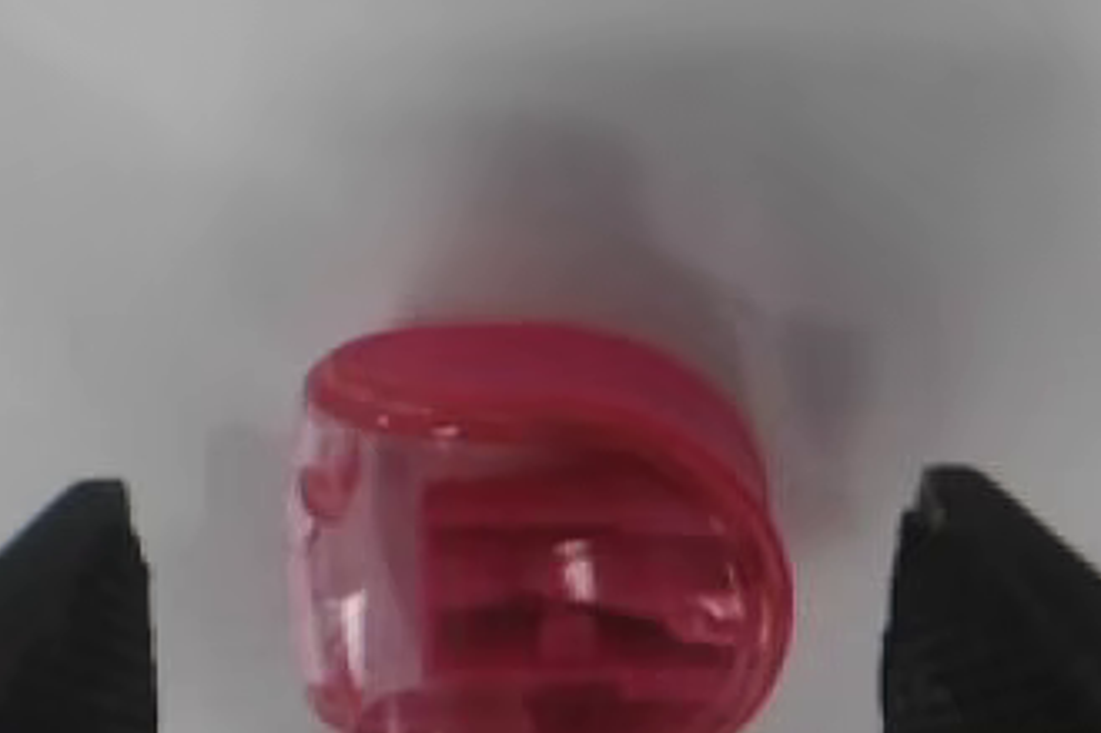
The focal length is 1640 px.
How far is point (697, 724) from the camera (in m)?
0.13
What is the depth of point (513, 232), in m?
0.14
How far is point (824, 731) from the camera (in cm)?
15.2
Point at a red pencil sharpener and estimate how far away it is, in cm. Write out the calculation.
Location: (540, 574)
Opposite edges: (292, 563), (784, 563)
Apparent size = 784 - 292 = 492 px
Actual size ≈ 3.9 cm
Depth = focal length × actual size / apparent size = 1640 × 3.9 / 492 = 13.0 cm
